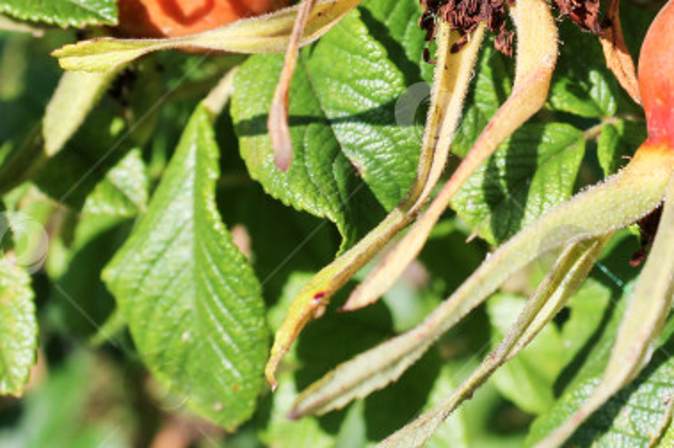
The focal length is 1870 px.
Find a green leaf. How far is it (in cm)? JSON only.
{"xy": [194, 288], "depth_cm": 22.2}
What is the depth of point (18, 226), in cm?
24.0
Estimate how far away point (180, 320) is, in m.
0.222
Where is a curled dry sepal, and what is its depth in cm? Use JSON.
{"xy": [463, 2], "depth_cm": 18.2}
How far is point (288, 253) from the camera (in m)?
0.260
